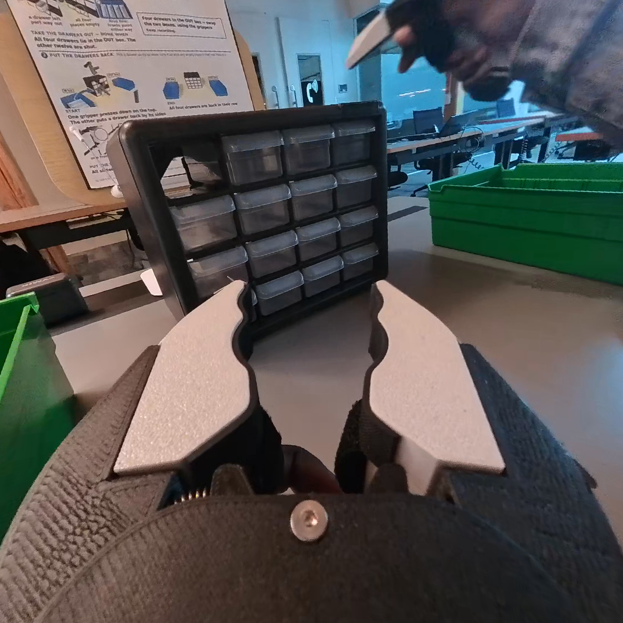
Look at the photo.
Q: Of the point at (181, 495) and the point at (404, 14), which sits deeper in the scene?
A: The point at (404, 14)
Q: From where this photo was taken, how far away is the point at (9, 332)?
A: Approx. 267 mm
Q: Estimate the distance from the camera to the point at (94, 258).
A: Approx. 3459 mm
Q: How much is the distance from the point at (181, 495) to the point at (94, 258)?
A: Approx. 4199 mm
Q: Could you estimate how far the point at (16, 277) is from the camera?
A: Approx. 1639 mm
